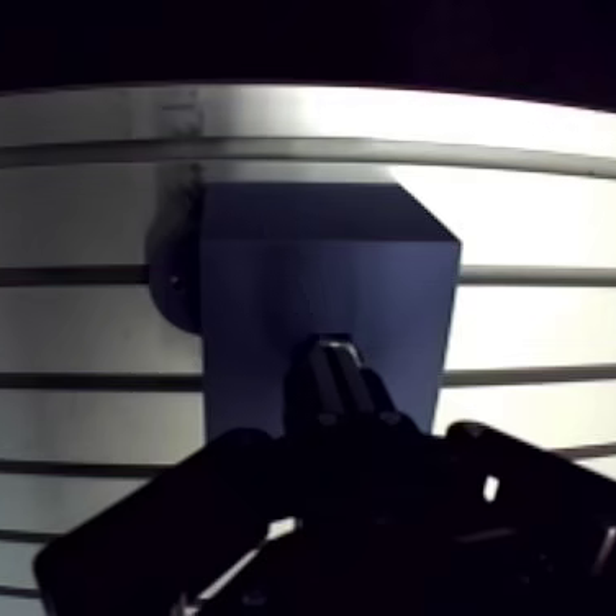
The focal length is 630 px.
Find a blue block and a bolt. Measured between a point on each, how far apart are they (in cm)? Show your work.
Blue block: pixel (264, 269), depth ≈ 17.1 cm
Bolt: pixel (330, 367), depth ≈ 16.3 cm
Difference in the image plane ≈ 3.1 cm
Depth difference = 17.1 - 16.3 = 0.8 cm
Distance = √(difference in the image plane² + depth difference²) = √(3.1² + 0.8²) = 3.2 cm
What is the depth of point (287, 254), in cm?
17.0
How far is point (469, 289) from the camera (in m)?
0.248
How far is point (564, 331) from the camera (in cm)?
25.6
